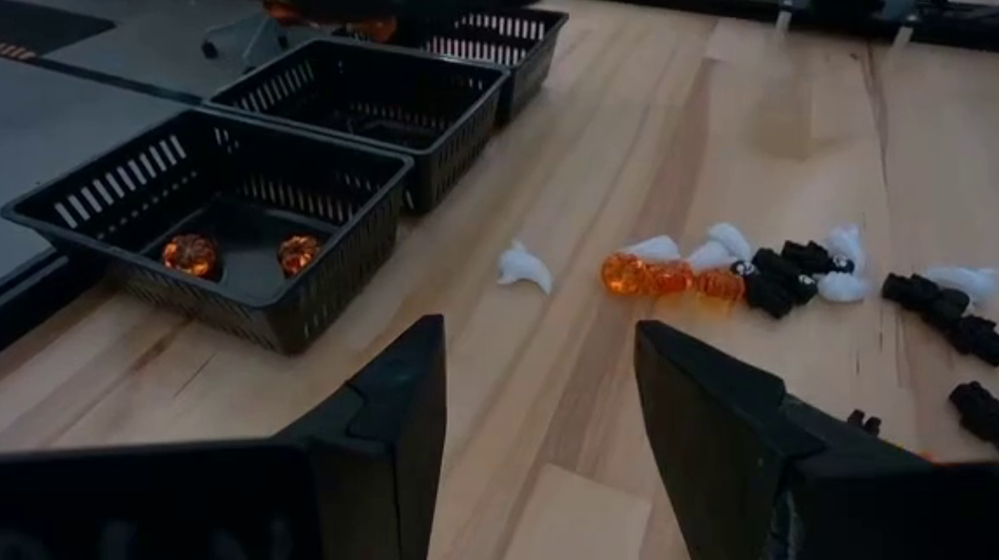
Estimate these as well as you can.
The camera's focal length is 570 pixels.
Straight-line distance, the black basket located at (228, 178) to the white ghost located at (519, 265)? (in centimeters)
18.8 centimeters
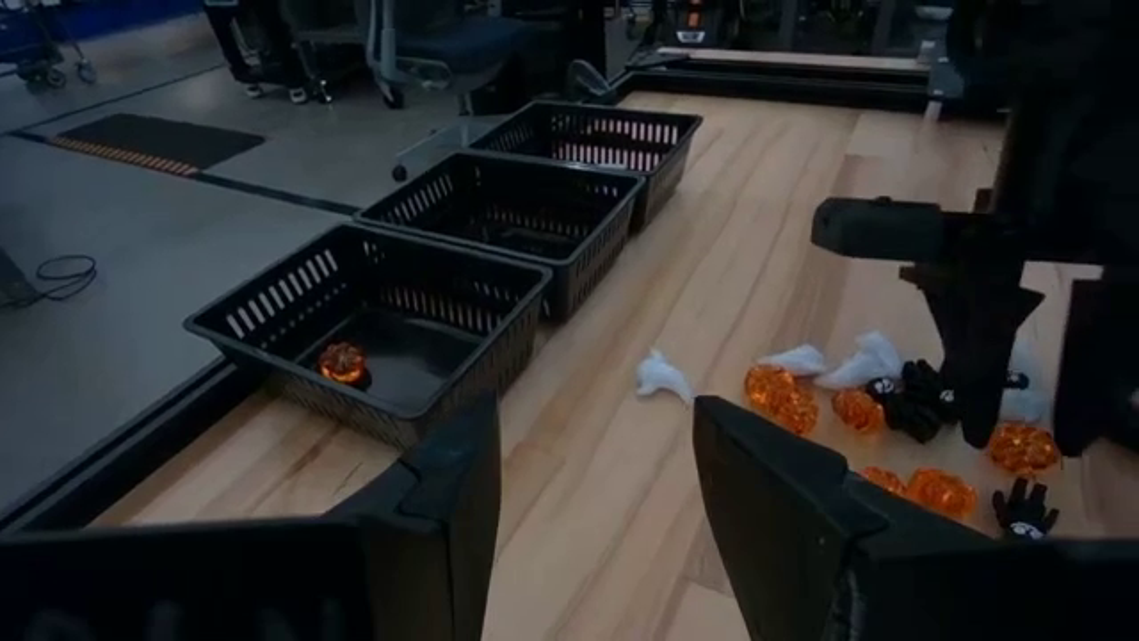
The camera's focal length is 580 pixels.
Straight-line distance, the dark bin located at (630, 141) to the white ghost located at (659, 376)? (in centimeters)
24.8 centimeters
